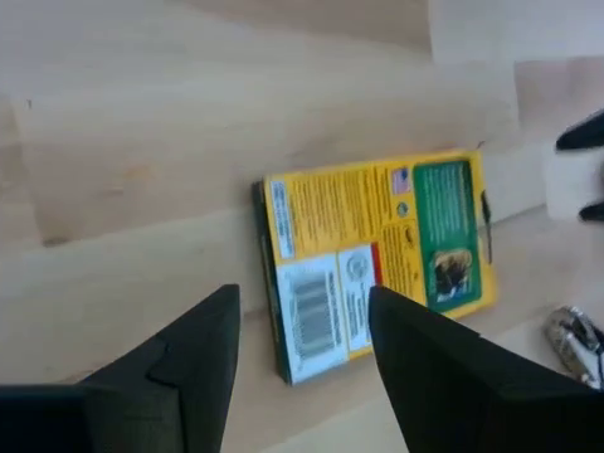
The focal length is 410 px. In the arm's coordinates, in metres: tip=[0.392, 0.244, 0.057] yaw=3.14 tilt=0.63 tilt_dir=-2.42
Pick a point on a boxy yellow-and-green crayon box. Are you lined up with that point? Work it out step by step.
Boxy yellow-and-green crayon box: at (369, 224)
Spot straight below the gripper: (247, 291)
Gap right in the image ≈ 0.043 m
Gap up in the image ≈ 0.023 m
Image right, in the arm's axes = (cos(yaw), sin(yaw)) = (cos(3.14), sin(3.14)) = (-1.000, 0.002)
Image up, in the arm's axes = (-sin(yaw), cos(yaw)) = (-0.002, -1.000)
Move = gap right × image right + gap up × image up = 0.043 × (-1.000, 0.002) + 0.023 × (-0.002, -1.000) = (-0.043, -0.023) m
New position = tip + move = (0.392, 0.244) + (-0.043, -0.023) = (0.349, 0.221) m
Distance to move = √((-0.043)² + (-0.023)²) = 0.049 m
Lined up (within 0.02 m)? 0.049 ≥ 0.02, so no
